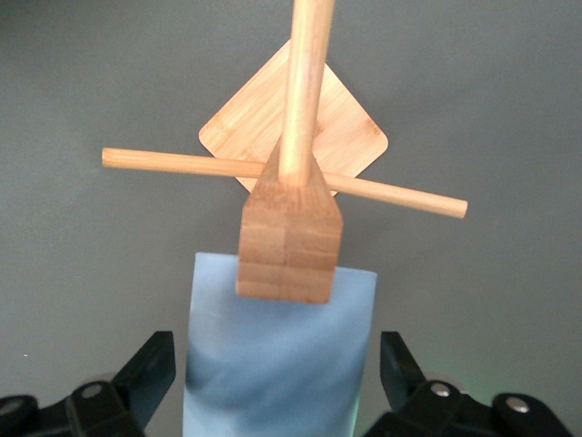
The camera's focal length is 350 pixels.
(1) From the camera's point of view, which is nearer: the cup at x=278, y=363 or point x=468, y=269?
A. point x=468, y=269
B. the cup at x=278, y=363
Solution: B
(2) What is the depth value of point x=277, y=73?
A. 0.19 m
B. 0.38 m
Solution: B
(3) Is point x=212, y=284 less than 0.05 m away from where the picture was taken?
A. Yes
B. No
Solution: B
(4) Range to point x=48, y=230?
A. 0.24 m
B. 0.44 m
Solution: B
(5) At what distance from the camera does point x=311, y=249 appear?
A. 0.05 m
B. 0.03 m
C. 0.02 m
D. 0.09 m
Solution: D
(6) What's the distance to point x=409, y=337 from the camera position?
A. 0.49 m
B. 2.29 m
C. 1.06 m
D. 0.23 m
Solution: A
